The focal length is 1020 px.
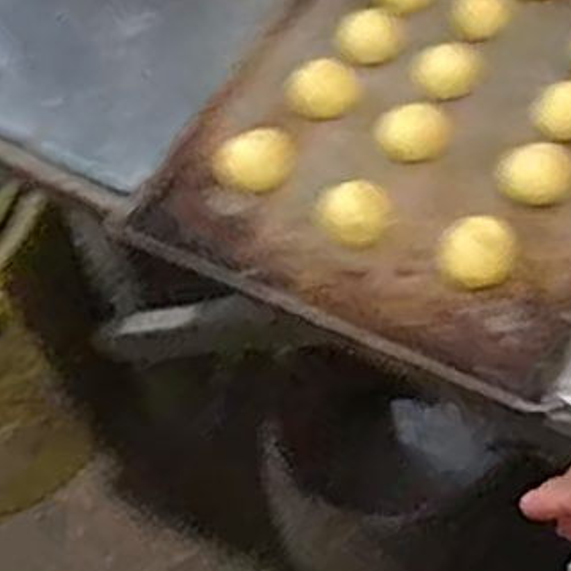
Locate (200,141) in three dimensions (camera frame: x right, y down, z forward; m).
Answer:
(-0.064, -0.109, 0.774)

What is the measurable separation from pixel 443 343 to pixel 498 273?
0.06 metres

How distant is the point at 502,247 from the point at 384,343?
3.96 inches

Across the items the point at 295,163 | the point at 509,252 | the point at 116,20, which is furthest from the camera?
the point at 116,20

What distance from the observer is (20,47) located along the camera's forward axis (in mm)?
853

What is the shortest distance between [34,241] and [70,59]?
33.9 cm

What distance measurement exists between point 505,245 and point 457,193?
0.08m

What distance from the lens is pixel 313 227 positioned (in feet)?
2.36

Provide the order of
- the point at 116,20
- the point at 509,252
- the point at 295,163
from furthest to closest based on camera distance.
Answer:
1. the point at 116,20
2. the point at 295,163
3. the point at 509,252

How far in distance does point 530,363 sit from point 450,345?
0.05m

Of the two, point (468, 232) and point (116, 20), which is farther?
point (116, 20)

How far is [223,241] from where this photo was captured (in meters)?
0.72

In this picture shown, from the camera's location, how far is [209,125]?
786 mm

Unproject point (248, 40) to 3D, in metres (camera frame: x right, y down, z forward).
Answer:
(-0.031, -0.208, 0.860)

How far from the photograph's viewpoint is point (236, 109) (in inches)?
31.49

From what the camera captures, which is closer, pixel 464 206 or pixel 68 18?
pixel 464 206

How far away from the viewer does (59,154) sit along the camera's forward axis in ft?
2.63

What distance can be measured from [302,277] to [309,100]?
0.15m

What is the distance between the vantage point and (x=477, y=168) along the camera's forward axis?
2.443 ft

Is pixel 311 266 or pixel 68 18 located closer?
pixel 311 266

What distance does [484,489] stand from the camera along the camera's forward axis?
1.04 metres

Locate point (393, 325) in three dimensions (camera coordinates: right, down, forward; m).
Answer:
(0.072, 0.027, 0.683)

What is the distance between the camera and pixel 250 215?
72.9 centimetres
